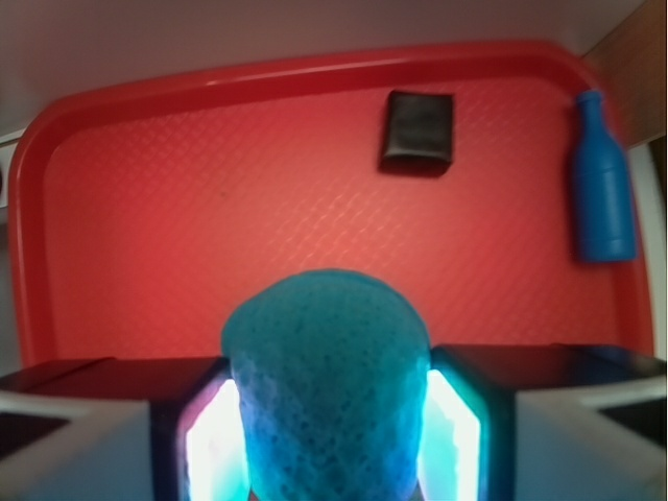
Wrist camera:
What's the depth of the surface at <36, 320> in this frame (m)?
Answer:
approx. 0.21 meters
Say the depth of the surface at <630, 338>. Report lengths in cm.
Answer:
approx. 22 centimeters
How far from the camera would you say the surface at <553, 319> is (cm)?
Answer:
approx. 22 centimeters
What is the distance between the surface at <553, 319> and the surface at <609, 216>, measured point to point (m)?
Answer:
approx. 0.07 meters
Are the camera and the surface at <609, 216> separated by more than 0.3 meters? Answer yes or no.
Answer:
no
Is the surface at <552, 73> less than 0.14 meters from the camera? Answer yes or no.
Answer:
no
